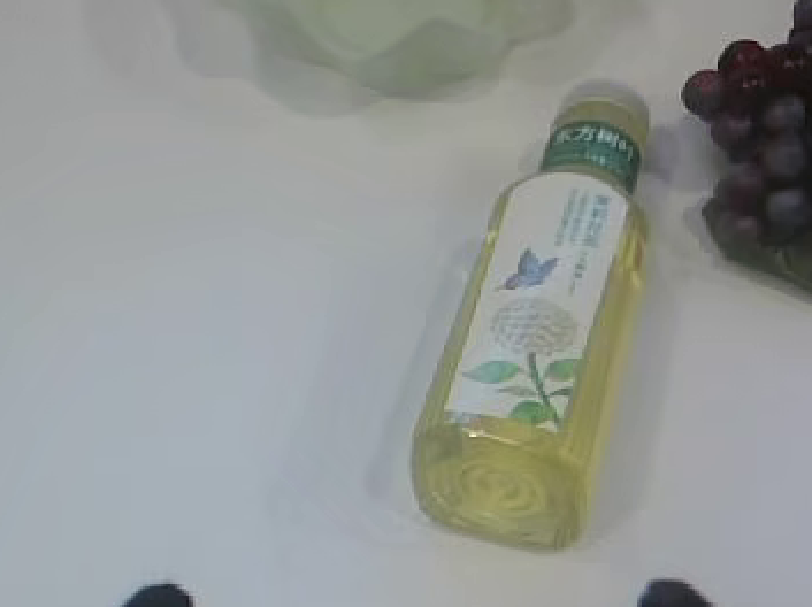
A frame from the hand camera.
The width across the bottle at (518, 405) works out to 6 centimetres.
